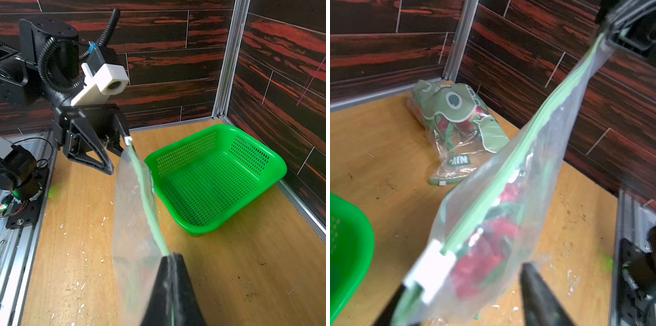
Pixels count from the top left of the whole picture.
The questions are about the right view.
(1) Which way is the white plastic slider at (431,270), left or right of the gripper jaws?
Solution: For the white plastic slider at (431,270), it's left.
